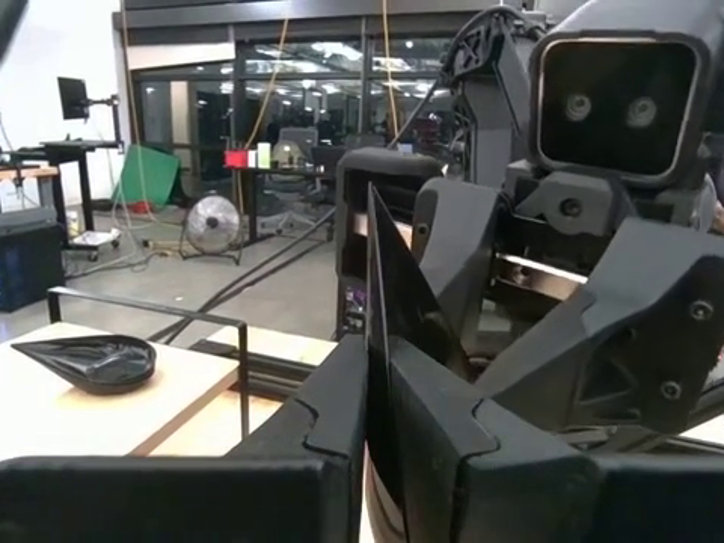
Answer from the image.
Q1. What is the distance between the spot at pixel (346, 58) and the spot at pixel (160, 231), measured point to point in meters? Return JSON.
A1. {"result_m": 2.32}

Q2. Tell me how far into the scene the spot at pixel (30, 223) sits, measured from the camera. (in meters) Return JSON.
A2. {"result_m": 3.19}

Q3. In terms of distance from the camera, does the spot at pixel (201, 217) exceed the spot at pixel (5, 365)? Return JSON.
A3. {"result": true}

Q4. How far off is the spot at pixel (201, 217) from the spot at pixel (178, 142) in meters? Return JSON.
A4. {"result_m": 1.41}

